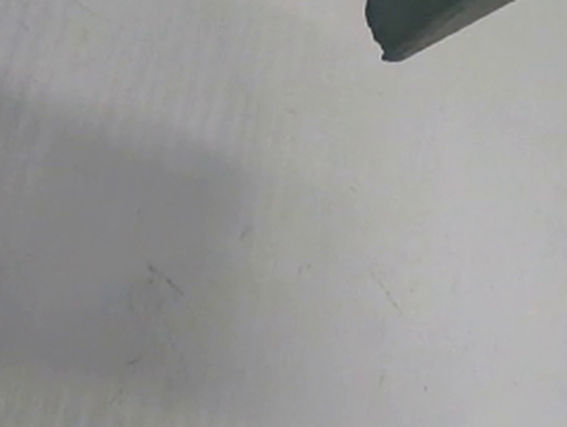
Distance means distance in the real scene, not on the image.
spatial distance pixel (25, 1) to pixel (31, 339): 7cm
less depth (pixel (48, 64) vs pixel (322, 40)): pixel (48, 64)
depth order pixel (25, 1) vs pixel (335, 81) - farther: pixel (335, 81)
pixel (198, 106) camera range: 18cm
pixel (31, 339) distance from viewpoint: 15cm
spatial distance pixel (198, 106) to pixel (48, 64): 4cm
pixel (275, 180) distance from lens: 19cm
